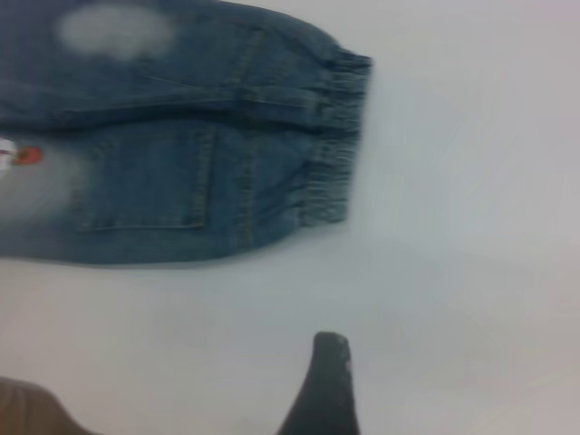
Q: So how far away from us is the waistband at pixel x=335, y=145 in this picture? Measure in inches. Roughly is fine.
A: About 20 inches
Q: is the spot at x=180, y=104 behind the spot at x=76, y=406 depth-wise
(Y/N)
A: Y
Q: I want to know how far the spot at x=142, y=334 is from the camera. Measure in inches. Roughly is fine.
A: About 17 inches
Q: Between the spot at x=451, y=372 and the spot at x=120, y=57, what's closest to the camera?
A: The spot at x=451, y=372
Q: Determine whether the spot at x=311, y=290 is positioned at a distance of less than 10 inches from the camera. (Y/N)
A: N
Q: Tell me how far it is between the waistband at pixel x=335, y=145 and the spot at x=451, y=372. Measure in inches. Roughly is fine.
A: About 9 inches
